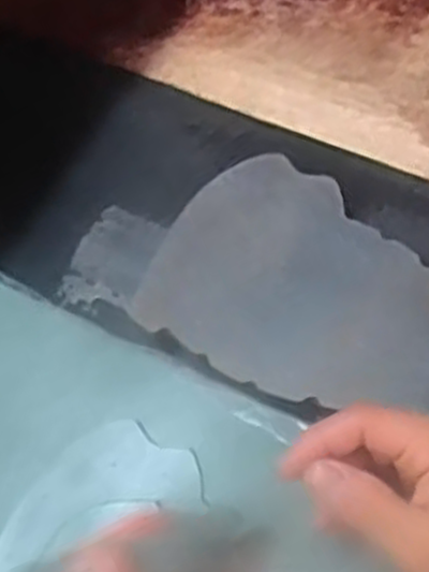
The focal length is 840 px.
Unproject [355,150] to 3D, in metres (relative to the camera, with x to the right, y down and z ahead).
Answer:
(0.084, -0.078, 0.513)

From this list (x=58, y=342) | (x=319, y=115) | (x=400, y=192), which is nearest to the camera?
(x=58, y=342)

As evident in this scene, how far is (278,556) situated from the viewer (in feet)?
1.124

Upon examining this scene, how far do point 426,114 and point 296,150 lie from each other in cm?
8.0

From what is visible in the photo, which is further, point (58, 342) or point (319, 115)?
point (319, 115)

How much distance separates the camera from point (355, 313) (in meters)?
0.421

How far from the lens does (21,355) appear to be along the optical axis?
43.0cm

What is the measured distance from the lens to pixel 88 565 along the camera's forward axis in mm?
293

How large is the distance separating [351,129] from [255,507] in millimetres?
257

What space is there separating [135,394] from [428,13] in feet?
1.037

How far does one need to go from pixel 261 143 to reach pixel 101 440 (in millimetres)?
216

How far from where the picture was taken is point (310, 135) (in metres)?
0.528

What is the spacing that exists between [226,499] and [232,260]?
0.137 m

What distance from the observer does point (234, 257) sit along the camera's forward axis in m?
0.453

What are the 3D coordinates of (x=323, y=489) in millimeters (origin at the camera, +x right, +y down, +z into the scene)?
(40, 75, 305)

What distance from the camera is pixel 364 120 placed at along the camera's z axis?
0.522 metres

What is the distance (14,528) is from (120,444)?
0.200 ft

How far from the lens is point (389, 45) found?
0.545m

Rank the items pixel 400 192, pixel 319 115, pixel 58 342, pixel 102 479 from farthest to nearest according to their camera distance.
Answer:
pixel 319 115 → pixel 400 192 → pixel 58 342 → pixel 102 479

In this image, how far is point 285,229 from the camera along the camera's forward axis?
45.5 centimetres

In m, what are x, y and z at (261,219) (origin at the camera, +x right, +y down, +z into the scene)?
(0.026, -0.034, 0.462)

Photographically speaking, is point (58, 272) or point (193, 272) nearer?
point (193, 272)
